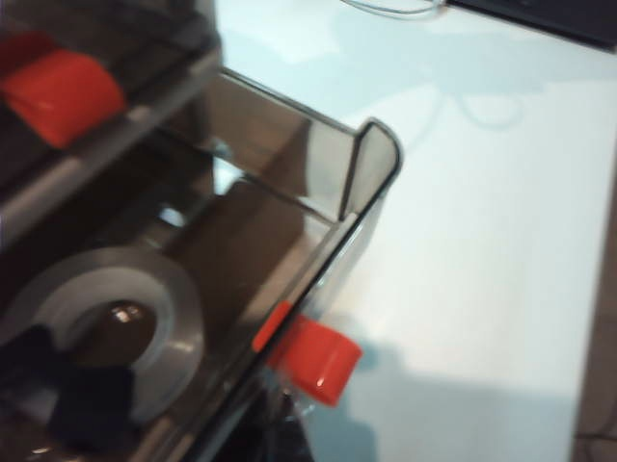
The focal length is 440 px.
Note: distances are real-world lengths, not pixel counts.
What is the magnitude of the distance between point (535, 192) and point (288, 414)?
28.5cm

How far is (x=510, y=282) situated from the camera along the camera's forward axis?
0.266 metres

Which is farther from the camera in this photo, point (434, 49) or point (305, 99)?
point (434, 49)

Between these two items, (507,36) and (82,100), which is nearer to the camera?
(82,100)

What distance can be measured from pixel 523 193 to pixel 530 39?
0.220 m

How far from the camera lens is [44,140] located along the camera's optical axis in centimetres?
9.5

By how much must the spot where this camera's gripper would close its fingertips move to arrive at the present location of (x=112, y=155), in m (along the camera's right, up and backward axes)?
(-0.042, 0.057, -0.015)

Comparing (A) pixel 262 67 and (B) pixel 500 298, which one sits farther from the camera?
(A) pixel 262 67

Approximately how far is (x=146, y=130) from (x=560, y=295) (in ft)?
0.818

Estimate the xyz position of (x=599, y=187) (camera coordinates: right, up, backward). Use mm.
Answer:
(207, 33, -322)

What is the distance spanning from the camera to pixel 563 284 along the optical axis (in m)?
0.268

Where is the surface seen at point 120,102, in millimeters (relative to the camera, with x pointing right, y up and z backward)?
(-42, 27, -93)

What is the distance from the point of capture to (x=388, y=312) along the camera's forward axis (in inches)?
9.72

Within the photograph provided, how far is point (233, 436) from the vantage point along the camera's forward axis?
0.080 meters

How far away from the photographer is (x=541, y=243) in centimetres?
28.6

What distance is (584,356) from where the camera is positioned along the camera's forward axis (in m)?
0.241

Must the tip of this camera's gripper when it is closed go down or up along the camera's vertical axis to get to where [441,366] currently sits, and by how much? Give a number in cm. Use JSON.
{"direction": "down", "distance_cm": 3.3}

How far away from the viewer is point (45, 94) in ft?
0.263

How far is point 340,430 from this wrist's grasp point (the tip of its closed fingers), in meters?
0.128

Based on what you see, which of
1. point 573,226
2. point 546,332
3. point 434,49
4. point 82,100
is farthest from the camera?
point 434,49

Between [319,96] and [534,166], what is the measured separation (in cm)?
17.4

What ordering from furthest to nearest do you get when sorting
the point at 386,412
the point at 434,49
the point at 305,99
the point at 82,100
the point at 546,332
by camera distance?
the point at 434,49, the point at 305,99, the point at 546,332, the point at 386,412, the point at 82,100

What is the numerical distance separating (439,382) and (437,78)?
0.884ft

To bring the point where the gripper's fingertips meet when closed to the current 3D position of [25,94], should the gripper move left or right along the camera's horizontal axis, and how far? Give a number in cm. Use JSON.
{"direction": "left", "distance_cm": 4.3}

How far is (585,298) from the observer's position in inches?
10.38

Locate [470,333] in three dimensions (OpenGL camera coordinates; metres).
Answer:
(0.086, -0.056, -0.244)

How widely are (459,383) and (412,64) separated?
0.284 metres
